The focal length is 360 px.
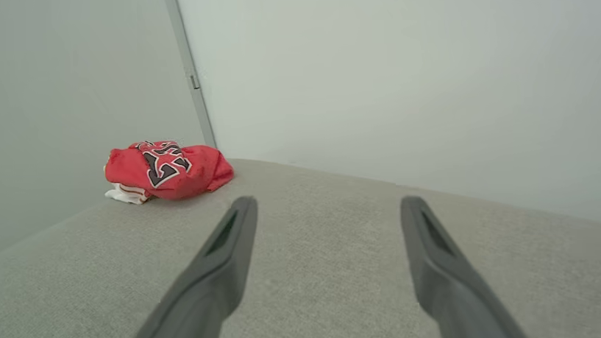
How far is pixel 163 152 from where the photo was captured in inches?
20.47

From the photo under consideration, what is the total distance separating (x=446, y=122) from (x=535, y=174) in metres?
0.16

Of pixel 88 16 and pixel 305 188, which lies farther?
pixel 88 16

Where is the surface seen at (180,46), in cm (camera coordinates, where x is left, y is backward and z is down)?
(30.8, -95.5, -31.4)

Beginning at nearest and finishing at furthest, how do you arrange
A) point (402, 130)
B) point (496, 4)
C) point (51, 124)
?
point (496, 4) < point (402, 130) < point (51, 124)

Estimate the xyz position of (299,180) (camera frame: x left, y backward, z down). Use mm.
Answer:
(1, -545, 18)

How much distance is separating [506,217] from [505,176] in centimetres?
23.1

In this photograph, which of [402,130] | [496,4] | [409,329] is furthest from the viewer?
[402,130]

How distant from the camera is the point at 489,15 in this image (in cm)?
51.2

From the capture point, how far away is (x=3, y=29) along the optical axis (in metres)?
0.68

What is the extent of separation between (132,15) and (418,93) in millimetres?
673

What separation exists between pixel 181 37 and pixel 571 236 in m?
0.94

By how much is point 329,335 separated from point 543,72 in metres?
0.48

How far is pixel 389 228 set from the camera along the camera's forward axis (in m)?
0.37

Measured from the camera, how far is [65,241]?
1.531 feet

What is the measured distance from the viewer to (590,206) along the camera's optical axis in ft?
1.64

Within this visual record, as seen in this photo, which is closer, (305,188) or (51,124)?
(305,188)

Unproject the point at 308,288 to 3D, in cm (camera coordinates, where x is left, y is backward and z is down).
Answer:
(-0.7, -30.3, 10.2)

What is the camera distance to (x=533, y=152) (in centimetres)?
53.0

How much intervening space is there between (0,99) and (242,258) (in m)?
0.83

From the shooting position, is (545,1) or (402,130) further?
(402,130)

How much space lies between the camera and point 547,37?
473mm

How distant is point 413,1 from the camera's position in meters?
0.58
